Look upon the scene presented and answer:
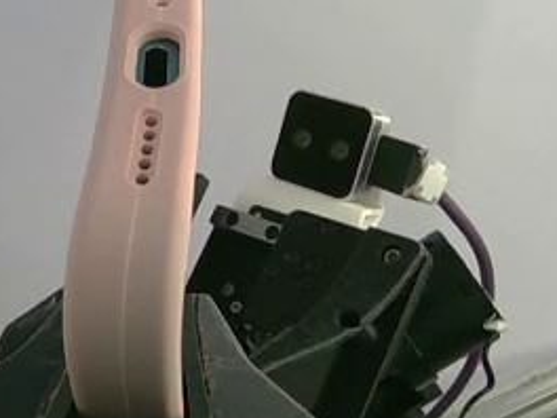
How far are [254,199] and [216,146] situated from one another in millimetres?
424

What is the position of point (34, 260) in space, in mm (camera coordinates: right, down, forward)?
(-224, 47, 742)

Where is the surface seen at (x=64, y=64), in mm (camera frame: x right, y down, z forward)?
(-186, -126, 705)

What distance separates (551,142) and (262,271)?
0.641 metres

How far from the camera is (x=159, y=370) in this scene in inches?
3.25

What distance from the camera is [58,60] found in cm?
70.2

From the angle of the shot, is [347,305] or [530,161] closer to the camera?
[347,305]

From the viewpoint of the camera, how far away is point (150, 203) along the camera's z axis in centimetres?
8.3

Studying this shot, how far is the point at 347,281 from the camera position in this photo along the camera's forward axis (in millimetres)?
295

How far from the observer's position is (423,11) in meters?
0.809

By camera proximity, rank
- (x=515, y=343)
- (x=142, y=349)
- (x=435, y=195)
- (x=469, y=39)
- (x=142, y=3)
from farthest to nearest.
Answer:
(x=515, y=343), (x=469, y=39), (x=435, y=195), (x=142, y=3), (x=142, y=349)

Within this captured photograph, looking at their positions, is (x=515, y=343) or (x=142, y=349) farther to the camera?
(x=515, y=343)

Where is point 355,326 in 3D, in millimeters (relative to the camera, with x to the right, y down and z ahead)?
(26, 40, 289)

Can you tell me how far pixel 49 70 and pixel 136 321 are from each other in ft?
2.171

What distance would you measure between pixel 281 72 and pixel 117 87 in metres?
0.693

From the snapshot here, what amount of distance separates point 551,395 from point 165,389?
905 millimetres

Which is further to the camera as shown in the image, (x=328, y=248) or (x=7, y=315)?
(x=7, y=315)

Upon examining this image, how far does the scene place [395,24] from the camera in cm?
80.3

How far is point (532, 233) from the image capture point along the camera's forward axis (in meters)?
0.908

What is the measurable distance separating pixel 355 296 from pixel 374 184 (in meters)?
0.076

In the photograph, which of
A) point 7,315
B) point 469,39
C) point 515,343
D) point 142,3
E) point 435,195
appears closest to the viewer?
point 142,3

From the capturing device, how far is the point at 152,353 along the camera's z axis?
0.081 m

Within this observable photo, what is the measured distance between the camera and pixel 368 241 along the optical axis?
307 mm
